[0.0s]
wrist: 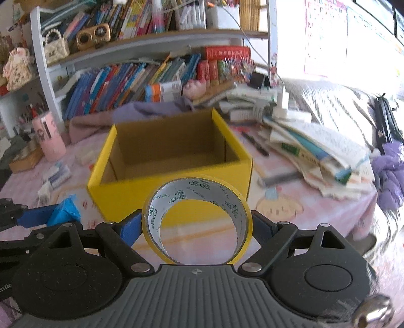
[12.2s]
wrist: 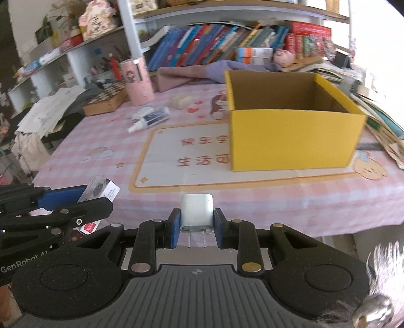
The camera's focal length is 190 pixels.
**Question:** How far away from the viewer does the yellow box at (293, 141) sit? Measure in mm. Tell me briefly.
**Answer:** Estimated at 264 millimetres.

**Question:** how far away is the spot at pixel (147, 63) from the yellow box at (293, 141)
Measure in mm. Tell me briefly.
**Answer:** Estimated: 782 millimetres.

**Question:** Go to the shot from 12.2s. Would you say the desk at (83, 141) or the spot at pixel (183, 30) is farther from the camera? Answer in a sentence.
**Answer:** The spot at pixel (183, 30) is the farther one.

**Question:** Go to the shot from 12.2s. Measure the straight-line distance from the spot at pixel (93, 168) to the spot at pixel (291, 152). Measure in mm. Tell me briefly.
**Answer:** Just about 415 millimetres.

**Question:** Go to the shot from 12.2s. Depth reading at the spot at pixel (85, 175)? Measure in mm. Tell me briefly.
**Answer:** 387 millimetres or so.

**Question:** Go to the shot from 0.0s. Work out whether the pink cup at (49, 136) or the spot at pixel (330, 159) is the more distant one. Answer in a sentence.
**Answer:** The pink cup at (49, 136) is deeper.

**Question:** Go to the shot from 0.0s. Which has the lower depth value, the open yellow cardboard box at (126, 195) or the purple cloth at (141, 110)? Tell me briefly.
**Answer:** The open yellow cardboard box, I think.

